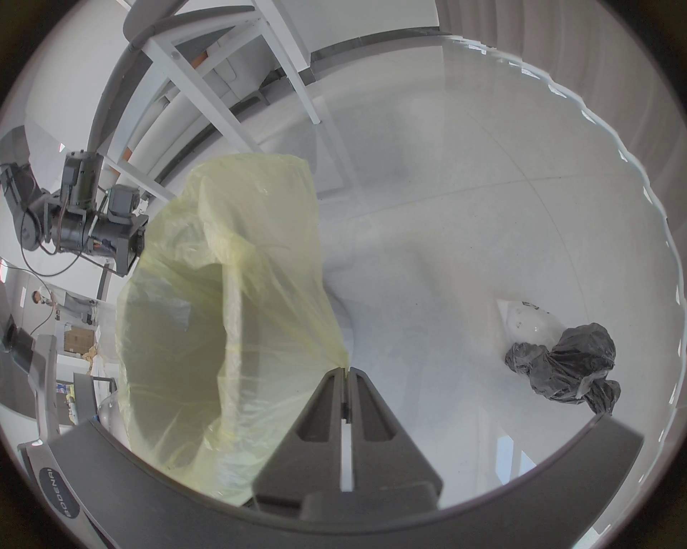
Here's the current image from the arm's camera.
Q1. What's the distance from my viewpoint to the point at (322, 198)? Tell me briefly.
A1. The depth at the point at (322, 198) is 39.5 centimeters.

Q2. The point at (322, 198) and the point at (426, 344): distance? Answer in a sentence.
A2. The point at (322, 198) and the point at (426, 344) sit about 35.1 centimeters from each other.

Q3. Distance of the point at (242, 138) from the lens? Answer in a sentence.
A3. Measured from the camera, the point at (242, 138) is 24.1 centimeters away.

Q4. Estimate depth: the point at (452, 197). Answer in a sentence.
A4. The camera is separated from the point at (452, 197) by 29.6 centimeters.

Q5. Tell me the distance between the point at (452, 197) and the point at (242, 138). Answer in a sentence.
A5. From the point at (452, 197) to the point at (242, 138) it is 38.2 centimeters.

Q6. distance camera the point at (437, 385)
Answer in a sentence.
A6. Along the camera's viewing axis, the point at (437, 385) is 22.3 centimeters out.

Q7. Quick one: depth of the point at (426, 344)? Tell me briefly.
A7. The point at (426, 344) is at a depth of 24.6 centimeters.

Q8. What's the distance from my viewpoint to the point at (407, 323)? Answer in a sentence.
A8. The range from the camera to the point at (407, 323) is 26.4 centimeters.

